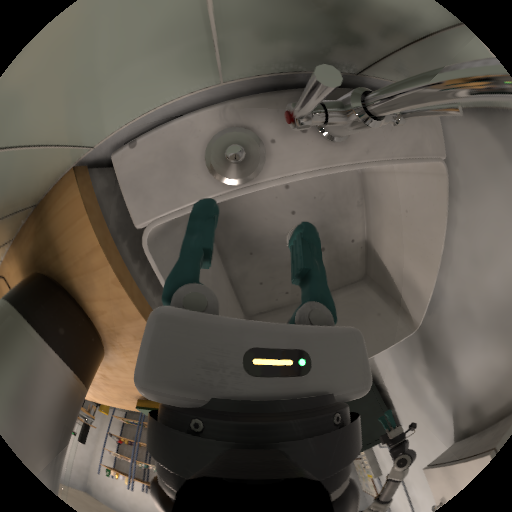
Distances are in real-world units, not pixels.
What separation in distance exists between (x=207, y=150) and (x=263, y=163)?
0.208ft

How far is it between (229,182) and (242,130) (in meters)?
0.061

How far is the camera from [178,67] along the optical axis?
7.5 centimetres

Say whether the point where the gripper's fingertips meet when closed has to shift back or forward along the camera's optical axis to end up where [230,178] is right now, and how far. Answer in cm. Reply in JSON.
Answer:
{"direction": "forward", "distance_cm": 7.0}

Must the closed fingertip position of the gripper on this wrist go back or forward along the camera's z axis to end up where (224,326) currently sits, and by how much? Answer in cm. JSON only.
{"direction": "back", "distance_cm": 7.5}

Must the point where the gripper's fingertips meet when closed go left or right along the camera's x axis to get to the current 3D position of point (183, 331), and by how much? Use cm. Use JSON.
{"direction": "left", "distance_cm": 1.8}

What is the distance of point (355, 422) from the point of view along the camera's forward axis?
0.029m

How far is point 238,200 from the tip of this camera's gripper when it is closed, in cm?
41.1

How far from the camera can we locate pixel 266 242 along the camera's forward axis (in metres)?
0.567

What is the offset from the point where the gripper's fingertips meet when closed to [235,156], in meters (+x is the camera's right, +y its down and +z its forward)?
(-0.020, -0.076, 0.044)

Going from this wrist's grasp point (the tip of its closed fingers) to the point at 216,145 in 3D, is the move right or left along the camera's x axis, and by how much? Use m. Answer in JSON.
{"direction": "left", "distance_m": 0.042}

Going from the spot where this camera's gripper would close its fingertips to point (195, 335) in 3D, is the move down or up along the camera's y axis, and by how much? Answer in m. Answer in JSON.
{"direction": "down", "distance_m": 0.041}

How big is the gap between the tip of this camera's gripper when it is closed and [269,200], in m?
0.418

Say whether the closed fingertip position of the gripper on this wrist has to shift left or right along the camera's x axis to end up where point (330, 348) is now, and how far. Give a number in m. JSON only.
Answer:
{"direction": "right", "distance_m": 0.022}

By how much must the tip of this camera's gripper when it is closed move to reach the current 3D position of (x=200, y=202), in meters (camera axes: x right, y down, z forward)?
(-0.032, -0.010, -0.020)

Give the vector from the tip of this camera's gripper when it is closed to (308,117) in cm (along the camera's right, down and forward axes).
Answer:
(4.4, -9.5, 0.2)

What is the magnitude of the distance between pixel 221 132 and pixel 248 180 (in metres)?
0.063

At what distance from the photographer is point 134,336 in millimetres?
233

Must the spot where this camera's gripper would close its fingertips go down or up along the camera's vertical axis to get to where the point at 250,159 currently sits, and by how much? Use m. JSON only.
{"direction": "up", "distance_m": 0.083}

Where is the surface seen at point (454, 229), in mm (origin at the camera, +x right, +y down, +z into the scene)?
(470, -63, 263)
